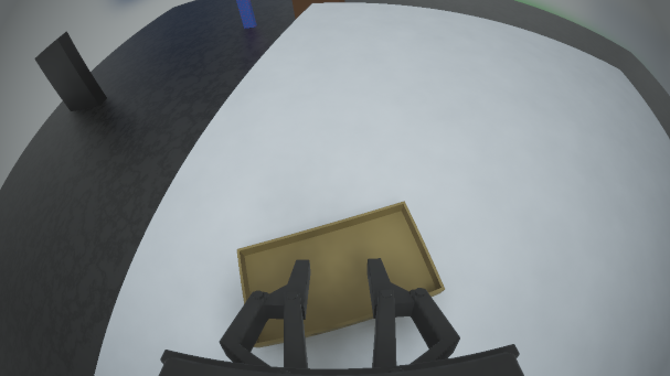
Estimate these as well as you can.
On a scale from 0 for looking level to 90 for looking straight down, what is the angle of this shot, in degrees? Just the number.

55

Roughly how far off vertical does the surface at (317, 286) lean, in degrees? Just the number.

90

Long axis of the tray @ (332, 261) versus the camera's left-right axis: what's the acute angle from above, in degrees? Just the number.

16

